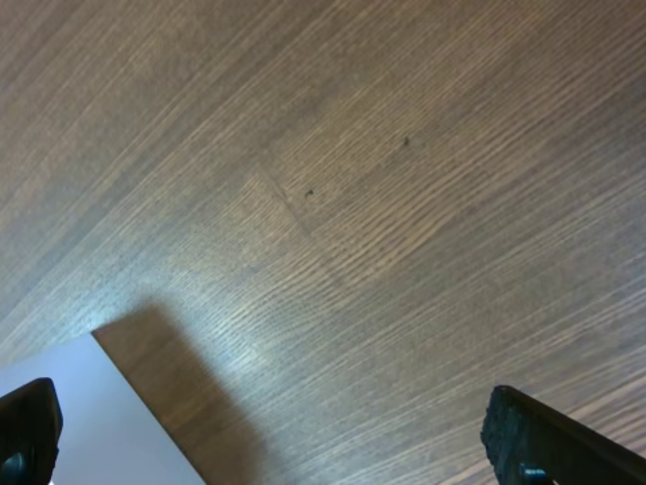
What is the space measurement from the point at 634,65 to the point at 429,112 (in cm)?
9.8

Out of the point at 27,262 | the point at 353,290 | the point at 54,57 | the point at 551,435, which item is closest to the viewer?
the point at 551,435

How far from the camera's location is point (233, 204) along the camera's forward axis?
0.278 meters

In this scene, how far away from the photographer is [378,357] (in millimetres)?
268

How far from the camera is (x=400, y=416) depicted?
269 millimetres

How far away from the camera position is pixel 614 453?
0.231ft

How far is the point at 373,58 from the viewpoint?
0.833 ft

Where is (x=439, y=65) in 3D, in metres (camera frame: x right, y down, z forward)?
(0.064, -0.098, 0.247)

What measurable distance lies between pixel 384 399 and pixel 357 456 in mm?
42

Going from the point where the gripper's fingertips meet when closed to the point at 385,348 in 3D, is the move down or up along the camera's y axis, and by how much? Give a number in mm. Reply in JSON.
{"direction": "down", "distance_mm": 29}

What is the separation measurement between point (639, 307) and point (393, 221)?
13.1 centimetres

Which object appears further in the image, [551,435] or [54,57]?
[54,57]

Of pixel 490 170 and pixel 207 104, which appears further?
pixel 207 104

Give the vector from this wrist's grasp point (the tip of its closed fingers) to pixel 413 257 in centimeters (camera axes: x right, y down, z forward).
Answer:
(6.1, -2.6, 16.5)

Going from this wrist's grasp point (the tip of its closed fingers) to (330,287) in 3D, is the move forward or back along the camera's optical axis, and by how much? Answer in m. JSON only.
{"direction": "forward", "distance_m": 0.176}

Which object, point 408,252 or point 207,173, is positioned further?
point 207,173

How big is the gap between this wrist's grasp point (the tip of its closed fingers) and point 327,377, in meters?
0.188

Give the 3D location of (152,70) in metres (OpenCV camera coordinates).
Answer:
(-0.114, -0.115, 0.281)

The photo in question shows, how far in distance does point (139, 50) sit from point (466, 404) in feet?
0.998

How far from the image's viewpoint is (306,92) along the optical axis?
10.35 inches

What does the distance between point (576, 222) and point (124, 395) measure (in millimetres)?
299

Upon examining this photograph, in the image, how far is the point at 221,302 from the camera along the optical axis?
0.286 metres

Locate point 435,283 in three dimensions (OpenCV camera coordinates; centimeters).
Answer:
(6.4, 2.4, 25.8)

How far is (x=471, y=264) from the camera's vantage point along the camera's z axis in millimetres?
253

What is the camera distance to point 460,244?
0.253 meters

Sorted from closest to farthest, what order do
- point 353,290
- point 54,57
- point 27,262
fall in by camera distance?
point 353,290, point 54,57, point 27,262

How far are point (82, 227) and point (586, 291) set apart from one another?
321 mm
